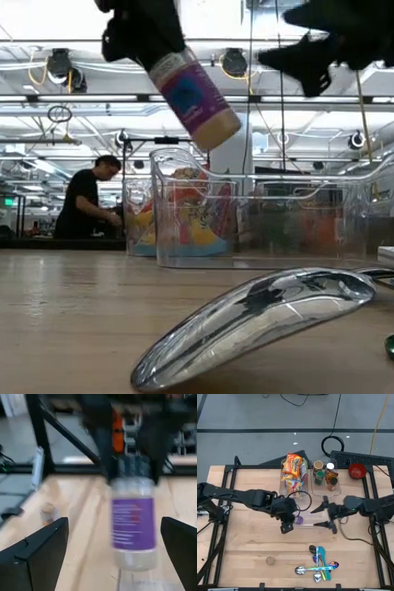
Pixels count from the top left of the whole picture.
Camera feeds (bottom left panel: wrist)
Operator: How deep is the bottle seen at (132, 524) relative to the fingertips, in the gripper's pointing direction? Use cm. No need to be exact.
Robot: About 5 cm.
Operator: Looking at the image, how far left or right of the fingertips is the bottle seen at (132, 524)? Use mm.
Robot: My estimate is 23 mm right.
